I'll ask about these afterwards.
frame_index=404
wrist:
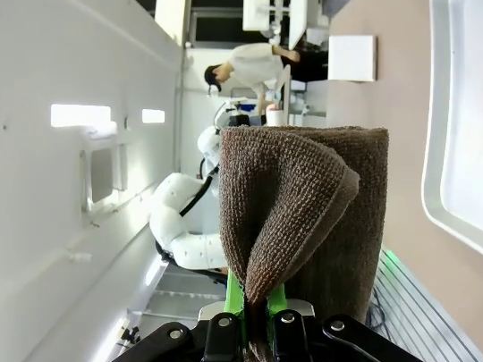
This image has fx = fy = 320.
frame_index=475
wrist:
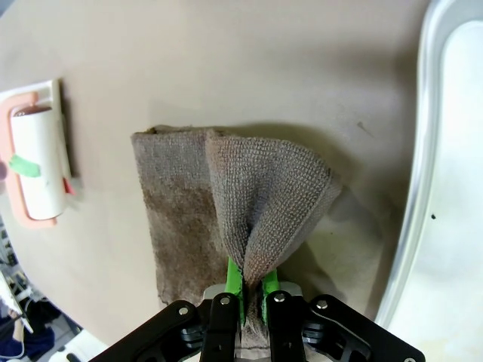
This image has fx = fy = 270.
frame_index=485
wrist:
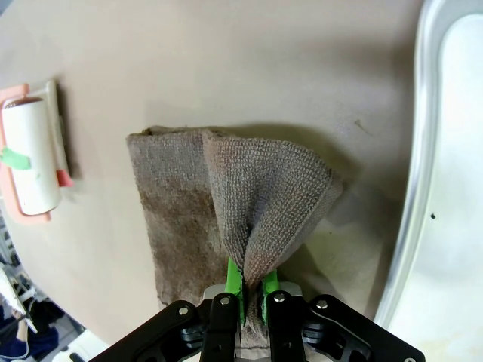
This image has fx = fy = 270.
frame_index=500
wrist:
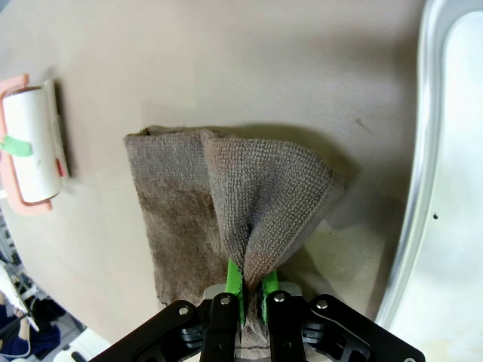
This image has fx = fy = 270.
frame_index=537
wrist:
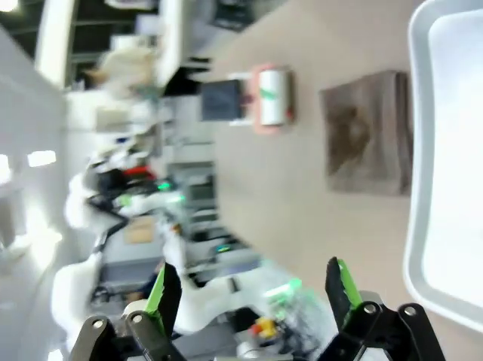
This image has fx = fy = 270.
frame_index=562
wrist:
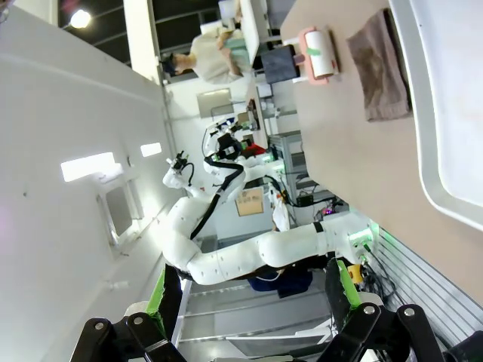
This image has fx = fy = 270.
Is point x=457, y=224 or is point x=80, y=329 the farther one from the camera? point x=80, y=329
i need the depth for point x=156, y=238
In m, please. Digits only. 3.78
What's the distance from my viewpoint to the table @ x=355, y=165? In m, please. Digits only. 0.60
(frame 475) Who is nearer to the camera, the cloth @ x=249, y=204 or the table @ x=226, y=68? cloth
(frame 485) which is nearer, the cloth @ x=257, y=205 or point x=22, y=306 cloth @ x=257, y=205
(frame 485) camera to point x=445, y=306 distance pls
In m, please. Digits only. 0.13
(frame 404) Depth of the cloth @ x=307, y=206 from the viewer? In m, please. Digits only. 0.11
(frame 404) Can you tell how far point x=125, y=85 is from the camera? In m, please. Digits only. 3.45
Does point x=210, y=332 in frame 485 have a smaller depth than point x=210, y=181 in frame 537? Yes
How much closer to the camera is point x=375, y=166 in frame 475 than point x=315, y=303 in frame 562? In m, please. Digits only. 3.55
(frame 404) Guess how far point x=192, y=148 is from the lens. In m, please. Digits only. 5.55
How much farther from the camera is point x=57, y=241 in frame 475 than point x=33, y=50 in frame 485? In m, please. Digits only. 0.10
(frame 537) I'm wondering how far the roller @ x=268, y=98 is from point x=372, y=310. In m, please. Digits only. 0.46
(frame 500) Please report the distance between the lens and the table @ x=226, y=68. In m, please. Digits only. 0.14
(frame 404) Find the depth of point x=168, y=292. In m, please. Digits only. 4.61
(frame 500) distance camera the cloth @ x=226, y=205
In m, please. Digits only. 0.12
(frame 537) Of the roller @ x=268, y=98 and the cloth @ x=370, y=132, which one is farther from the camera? roller
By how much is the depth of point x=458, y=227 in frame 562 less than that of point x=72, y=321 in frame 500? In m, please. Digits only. 1.88
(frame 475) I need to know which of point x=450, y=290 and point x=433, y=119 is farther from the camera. point x=450, y=290
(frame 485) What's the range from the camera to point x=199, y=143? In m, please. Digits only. 0.15
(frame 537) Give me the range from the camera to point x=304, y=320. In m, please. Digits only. 0.75
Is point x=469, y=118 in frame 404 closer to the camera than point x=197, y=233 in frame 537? Yes
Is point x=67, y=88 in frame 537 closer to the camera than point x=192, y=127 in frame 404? Yes
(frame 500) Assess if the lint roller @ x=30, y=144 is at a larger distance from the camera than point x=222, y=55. Yes
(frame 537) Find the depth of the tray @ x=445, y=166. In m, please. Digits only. 0.25
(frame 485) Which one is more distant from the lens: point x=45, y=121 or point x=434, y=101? point x=45, y=121
